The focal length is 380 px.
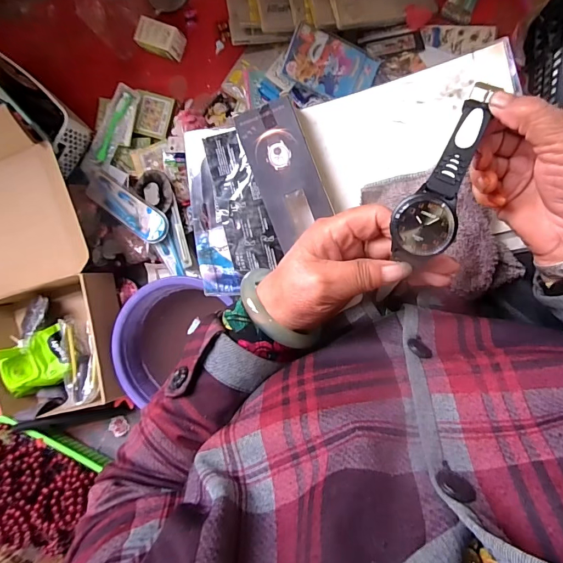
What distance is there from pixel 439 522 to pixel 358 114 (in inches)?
12.64

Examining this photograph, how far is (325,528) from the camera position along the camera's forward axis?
173 millimetres

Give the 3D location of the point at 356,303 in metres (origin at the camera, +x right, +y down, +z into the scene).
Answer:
(0.075, 0.020, 0.366)

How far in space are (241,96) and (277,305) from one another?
646 millimetres

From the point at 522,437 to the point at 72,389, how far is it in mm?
884

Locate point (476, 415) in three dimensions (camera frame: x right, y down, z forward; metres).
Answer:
(0.108, 0.073, 0.204)

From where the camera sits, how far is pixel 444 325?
0.267 metres

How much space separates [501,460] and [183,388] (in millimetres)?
214

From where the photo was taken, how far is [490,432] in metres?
0.196

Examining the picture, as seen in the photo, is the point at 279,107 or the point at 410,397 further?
the point at 279,107

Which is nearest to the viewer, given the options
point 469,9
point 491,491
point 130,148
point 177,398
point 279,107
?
point 491,491

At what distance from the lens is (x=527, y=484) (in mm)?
171

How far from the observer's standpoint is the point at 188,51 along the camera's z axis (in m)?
0.824

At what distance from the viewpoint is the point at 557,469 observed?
0.168 m

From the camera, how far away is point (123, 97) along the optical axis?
83.3cm

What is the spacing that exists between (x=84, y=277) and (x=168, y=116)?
0.385m

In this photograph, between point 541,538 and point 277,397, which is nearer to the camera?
point 541,538

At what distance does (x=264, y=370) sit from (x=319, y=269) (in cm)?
9.3

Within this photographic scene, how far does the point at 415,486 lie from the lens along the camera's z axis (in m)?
0.187

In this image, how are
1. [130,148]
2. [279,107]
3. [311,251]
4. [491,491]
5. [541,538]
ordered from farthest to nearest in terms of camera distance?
[130,148] → [279,107] → [311,251] → [491,491] → [541,538]

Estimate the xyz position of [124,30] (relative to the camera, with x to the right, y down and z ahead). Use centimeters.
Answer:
(-34.0, -55.4, 85.4)

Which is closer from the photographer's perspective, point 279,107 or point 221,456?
point 221,456

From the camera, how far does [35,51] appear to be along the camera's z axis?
932 mm
